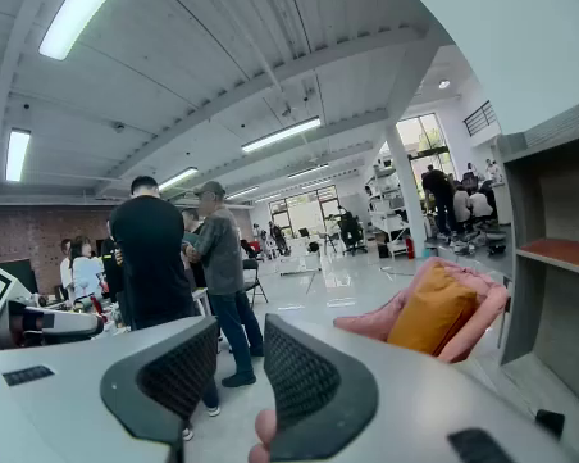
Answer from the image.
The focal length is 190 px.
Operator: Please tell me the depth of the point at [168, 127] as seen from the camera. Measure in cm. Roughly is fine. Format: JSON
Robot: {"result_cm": 210}
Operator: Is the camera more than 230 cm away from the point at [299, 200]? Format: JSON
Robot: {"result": true}
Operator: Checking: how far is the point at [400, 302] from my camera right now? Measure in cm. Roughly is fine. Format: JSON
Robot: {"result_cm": 108}
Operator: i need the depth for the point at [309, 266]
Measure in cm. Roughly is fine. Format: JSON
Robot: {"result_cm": 463}
